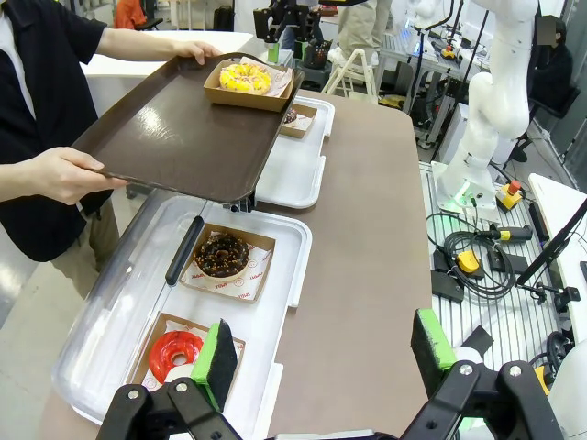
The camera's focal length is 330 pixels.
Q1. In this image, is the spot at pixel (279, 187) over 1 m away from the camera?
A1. No.

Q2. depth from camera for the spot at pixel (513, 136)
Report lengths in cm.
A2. The spot at pixel (513, 136) sits about 71.2 cm away.

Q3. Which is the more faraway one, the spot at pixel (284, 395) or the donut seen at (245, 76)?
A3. The more distant is the donut seen at (245, 76).

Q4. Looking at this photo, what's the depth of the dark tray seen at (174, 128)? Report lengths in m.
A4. It's about 0.504 m away.

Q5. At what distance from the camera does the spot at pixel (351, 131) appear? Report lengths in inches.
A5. Somewhere near 35.8 in.

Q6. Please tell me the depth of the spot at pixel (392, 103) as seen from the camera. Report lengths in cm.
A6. It's 242.5 cm away.

